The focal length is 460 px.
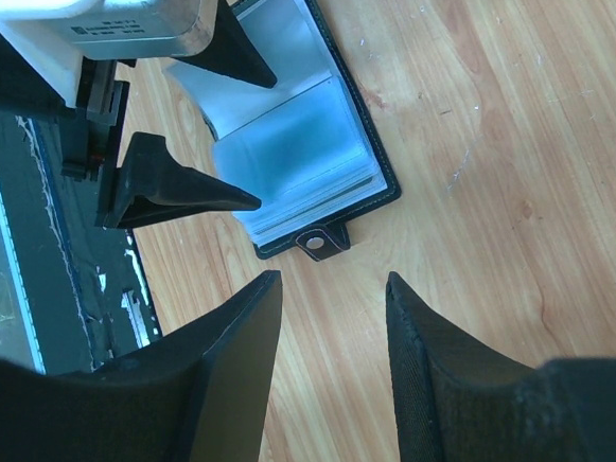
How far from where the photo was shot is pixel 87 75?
0.158 meters

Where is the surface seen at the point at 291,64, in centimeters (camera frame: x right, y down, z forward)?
(-1.0, -10.5, 28.5)

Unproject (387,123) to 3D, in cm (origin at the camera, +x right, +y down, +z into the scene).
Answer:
(4.8, -6.5, 27.1)

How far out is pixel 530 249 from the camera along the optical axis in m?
0.238

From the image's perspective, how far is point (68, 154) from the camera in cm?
20.3

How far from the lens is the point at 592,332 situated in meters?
0.225

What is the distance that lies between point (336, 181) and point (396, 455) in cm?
16.7

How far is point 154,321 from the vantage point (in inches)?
13.62

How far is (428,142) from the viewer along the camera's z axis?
261 mm

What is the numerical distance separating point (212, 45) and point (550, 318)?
0.232 m

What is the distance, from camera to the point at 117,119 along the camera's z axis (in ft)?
0.671

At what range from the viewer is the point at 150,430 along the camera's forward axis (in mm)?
55

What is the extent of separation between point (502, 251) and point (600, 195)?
0.058 metres

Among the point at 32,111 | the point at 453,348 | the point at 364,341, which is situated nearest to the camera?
the point at 453,348

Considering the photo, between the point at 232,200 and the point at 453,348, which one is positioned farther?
the point at 232,200

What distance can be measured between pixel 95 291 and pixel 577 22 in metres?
0.373

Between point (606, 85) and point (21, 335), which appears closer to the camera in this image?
point (606, 85)

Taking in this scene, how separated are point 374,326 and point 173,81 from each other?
22.6 cm

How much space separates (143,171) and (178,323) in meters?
0.196

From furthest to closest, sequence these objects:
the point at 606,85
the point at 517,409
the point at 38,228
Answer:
the point at 38,228 > the point at 606,85 > the point at 517,409

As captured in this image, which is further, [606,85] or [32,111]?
[606,85]

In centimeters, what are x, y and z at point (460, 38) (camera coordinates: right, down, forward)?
(8.8, -11.1, 25.3)

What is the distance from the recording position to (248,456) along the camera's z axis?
10.2 centimetres
